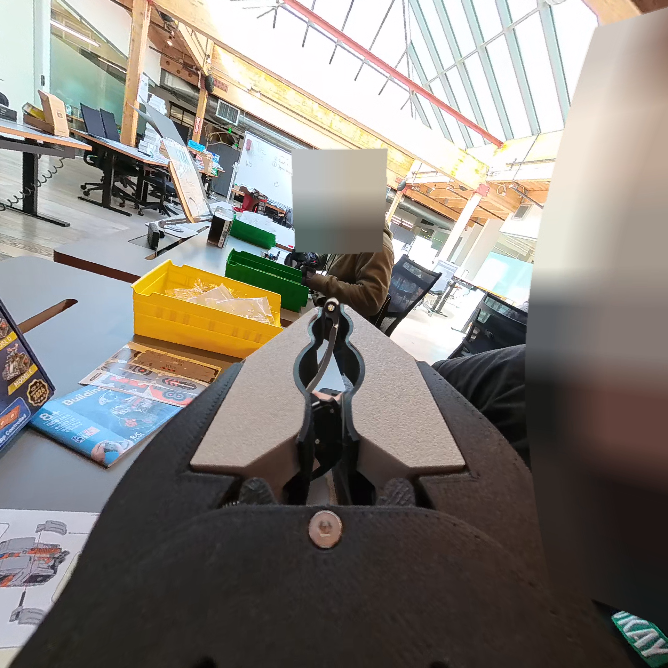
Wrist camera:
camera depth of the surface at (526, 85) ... 186.4 in
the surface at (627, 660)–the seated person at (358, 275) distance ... 45.2 in
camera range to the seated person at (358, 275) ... 45.2 in
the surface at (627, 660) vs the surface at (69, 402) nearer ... the surface at (627, 660)
